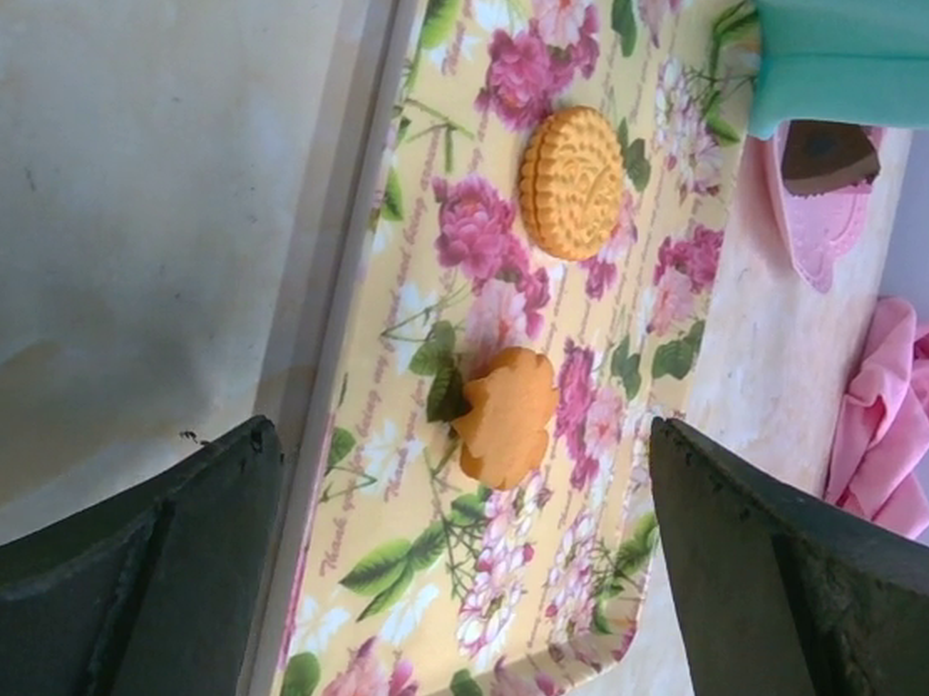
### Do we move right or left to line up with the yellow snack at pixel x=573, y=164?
right

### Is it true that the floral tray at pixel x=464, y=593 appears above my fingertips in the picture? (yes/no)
no

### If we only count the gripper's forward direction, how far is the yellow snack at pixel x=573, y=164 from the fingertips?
approximately 10 cm

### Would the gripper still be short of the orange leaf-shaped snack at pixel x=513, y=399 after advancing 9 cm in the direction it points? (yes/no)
no

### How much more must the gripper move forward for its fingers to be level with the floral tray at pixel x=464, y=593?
approximately 1 cm

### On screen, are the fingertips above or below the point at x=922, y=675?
above

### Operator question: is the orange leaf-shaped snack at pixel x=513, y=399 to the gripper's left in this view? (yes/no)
no

